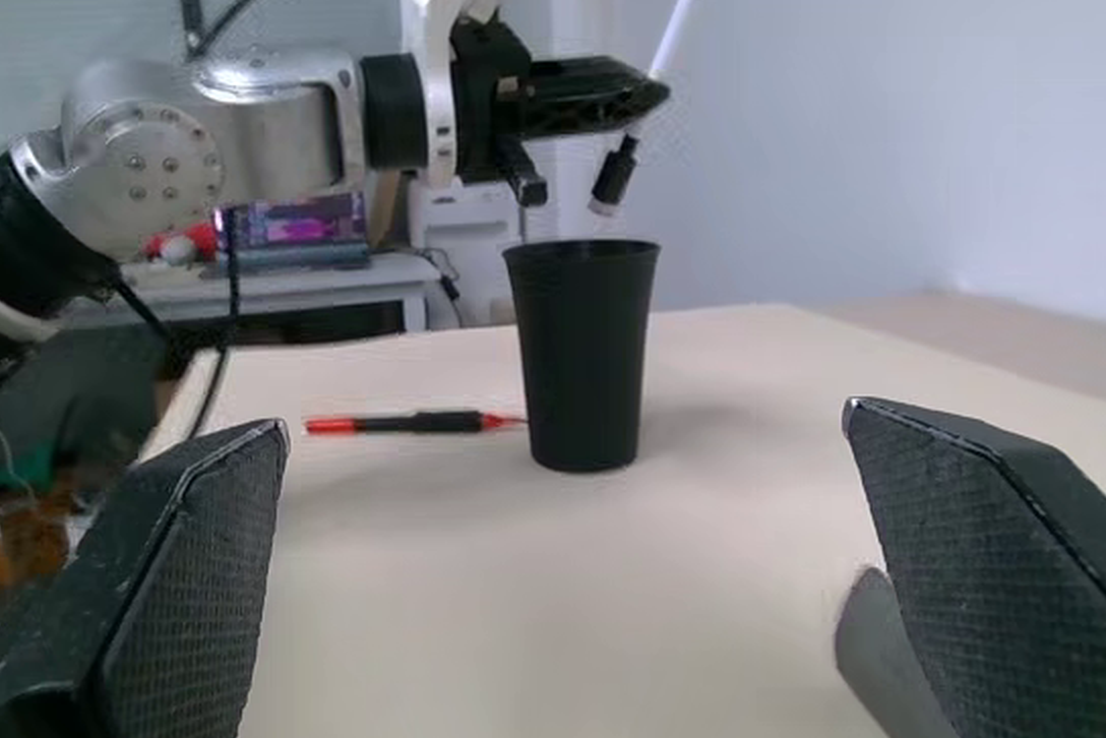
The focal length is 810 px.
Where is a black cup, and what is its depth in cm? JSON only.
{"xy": [582, 352], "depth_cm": 39.6}
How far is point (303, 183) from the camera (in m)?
0.325
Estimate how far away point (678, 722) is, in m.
0.237
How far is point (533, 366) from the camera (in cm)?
41.2
